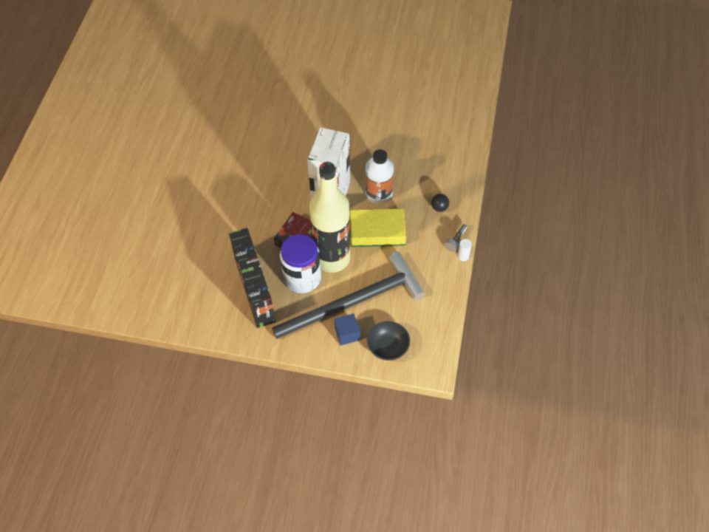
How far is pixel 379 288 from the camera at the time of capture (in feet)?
5.83

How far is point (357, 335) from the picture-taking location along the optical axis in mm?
1721

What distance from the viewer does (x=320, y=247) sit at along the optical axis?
175.6 cm

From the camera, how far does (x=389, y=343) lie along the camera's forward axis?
5.694ft

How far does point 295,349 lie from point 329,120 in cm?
59.2

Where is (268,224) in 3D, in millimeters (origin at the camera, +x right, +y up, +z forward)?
(-185, 90, 1891)

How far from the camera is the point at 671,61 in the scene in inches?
127.86

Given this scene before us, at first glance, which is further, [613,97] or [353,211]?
[613,97]

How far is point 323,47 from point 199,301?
75.3cm

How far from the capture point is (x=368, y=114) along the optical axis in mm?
2052

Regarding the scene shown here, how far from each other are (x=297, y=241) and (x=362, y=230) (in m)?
0.17

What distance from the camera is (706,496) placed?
2.40 meters

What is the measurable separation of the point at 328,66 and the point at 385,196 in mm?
426

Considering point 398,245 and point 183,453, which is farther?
point 183,453

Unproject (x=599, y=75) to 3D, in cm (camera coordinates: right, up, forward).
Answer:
(89.4, 69.4, 321.4)

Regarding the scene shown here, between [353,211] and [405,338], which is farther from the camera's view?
[353,211]

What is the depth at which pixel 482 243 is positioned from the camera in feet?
9.30
